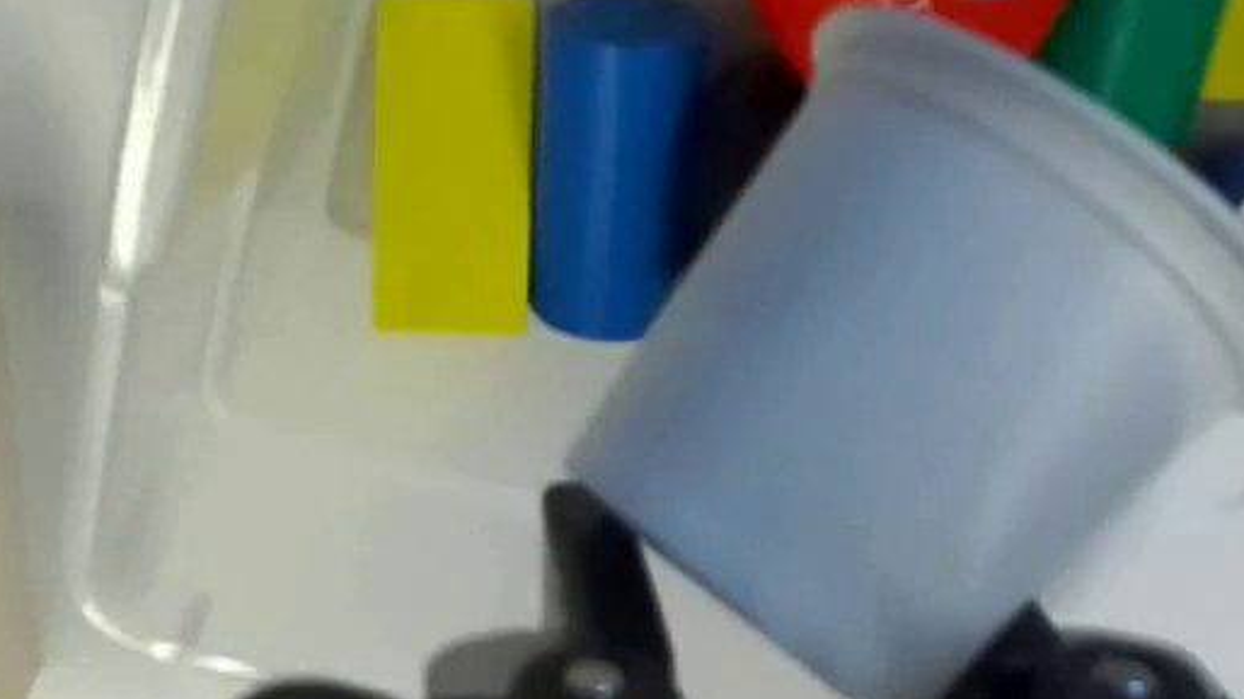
What's the minimum gripper opening that fits around the white container seen at column 976, row 318 (mm)?
48 millimeters
How far into the scene is the white container seen at column 976, row 318, counting from the camera (mm)?
136 millimeters
